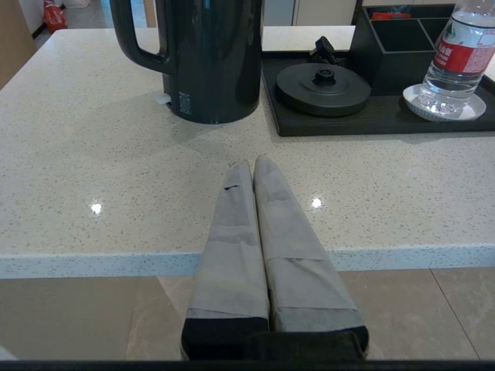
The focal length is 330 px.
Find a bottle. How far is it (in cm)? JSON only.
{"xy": [482, 17], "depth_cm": 37.8}
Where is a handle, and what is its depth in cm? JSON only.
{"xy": [155, 62], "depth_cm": 34.4}
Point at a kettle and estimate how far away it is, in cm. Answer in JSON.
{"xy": [208, 58], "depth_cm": 36.8}
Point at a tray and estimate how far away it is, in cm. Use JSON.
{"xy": [386, 117], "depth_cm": 46.2}
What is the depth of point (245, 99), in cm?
43.7
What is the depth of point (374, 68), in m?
0.483
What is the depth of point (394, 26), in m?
0.498
